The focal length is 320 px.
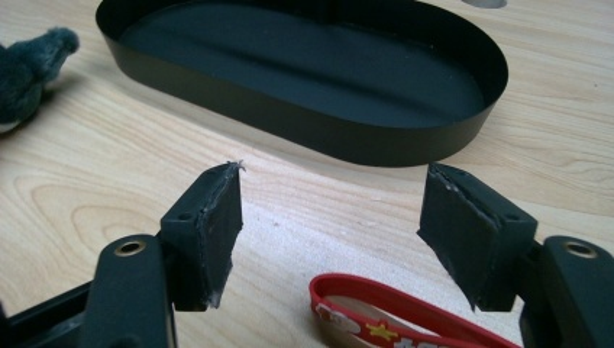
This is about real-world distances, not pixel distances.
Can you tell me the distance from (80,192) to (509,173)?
0.757 feet

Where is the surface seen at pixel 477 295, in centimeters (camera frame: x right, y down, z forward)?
(3.9, 2.8, 7.2)

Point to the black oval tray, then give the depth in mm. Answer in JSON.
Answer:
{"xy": [404, 148], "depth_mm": 164}

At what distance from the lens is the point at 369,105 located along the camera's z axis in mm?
208

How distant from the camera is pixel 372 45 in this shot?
0.256 m

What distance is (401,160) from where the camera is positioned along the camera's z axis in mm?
170

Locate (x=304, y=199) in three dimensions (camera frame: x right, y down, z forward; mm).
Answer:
(-1, 13, 161)

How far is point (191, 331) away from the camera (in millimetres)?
120

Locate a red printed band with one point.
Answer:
[377, 328]

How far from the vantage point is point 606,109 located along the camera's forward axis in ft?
0.700

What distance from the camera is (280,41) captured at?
0.258 meters

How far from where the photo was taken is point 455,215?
0.264 feet

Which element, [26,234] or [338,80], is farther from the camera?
[338,80]

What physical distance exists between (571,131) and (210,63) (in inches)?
9.81

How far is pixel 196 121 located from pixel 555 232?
20.5 cm

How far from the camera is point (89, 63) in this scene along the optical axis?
238mm

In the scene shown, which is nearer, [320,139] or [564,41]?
[320,139]

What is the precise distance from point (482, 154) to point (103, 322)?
194 millimetres
